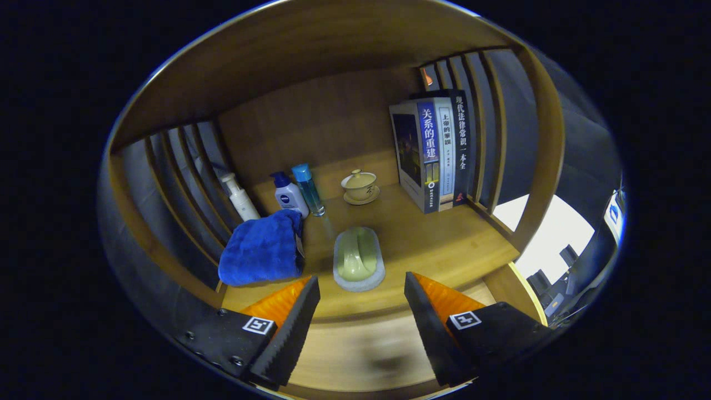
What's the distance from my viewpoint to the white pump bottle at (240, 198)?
Depth: 37.0 cm.
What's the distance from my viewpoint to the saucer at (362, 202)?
Depth: 43.4 cm.
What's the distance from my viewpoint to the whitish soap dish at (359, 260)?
Depth: 23.6 cm.
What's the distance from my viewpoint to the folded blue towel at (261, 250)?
Depth: 27.3 cm.
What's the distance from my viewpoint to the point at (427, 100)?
Depth: 23.2 cm.
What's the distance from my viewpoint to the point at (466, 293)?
Depth: 29.7 cm.
